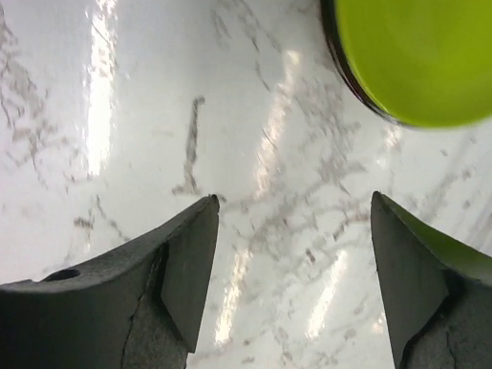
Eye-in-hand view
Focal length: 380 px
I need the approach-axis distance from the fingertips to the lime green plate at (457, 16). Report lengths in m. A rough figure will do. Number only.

0.09

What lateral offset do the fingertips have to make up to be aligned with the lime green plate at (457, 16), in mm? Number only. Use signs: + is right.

82

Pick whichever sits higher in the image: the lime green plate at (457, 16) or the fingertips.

the lime green plate at (457, 16)

